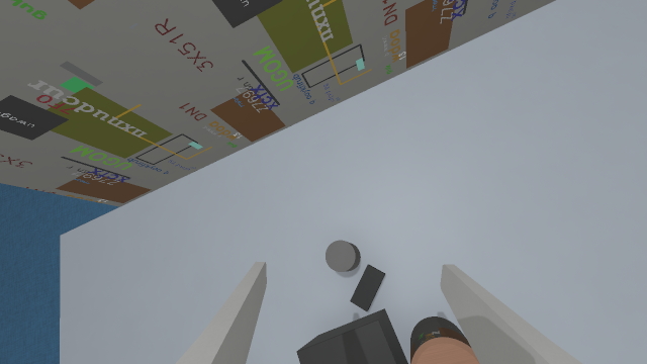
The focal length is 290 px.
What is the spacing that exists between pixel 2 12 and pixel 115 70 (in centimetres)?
11.6

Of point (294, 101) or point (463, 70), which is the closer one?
point (463, 70)

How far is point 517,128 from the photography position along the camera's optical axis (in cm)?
40.2

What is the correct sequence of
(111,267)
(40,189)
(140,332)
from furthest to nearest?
(40,189)
(111,267)
(140,332)

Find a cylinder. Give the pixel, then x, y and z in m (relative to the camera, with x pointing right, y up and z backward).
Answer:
[343,256], at (0.026, -0.098, -0.381)

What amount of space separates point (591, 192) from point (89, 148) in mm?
797

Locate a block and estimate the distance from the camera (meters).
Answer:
(367, 287), 0.386 meters

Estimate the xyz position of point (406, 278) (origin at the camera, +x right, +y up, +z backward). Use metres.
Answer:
(0.113, -0.131, -0.391)

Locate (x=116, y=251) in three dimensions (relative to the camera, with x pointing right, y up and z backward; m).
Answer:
(-0.390, -0.131, -0.544)

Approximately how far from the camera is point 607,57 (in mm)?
394

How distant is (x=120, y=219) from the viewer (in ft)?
1.843

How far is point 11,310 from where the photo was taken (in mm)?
1578

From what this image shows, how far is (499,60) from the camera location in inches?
17.13

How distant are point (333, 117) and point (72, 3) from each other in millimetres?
355

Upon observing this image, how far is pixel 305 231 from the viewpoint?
0.449 m

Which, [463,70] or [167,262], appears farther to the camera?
[167,262]

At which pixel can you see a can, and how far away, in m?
(440, 343), 0.258 m

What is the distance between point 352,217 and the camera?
1.425ft

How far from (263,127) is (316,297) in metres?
0.400

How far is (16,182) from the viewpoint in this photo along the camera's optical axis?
22.07 inches

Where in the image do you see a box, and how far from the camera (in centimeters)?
[356, 344], 31.1 centimeters
